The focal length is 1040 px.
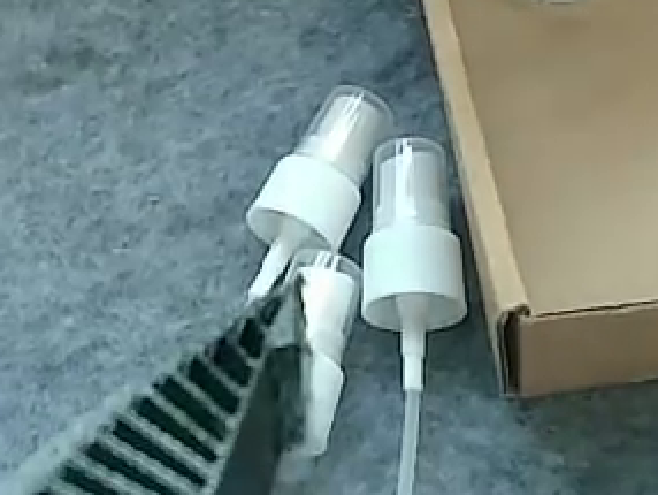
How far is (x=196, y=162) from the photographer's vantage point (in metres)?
0.270

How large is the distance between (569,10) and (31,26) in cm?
15.6

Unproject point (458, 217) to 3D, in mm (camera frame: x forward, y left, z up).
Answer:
(240, -30, 7)

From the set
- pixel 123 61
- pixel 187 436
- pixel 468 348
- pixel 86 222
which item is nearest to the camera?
pixel 187 436

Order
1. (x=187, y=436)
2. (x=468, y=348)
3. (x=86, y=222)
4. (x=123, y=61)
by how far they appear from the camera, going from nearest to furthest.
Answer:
1. (x=187, y=436)
2. (x=468, y=348)
3. (x=86, y=222)
4. (x=123, y=61)

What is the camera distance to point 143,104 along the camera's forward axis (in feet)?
0.927

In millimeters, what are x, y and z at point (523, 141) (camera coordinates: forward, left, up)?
(255, -48, 26)

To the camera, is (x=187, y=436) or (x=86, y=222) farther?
(x=86, y=222)

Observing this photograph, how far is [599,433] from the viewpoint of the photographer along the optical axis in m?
0.219

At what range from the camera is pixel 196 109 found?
10.97 inches

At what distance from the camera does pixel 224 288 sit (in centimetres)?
25.1

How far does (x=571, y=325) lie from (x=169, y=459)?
10.9cm

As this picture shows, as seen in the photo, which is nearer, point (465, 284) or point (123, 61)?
point (465, 284)

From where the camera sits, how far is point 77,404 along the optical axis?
24.2 cm

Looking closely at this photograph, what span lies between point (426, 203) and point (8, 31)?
0.148 m

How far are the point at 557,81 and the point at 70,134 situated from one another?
0.430 feet

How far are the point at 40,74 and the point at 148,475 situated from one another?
21.7 centimetres

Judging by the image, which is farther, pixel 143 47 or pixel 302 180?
pixel 143 47

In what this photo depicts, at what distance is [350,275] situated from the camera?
0.232m

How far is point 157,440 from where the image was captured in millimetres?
103

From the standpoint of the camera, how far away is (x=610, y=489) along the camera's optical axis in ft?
0.701

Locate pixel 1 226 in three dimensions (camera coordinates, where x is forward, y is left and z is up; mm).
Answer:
(270, 85, 5)

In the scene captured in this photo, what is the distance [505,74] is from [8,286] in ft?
0.449
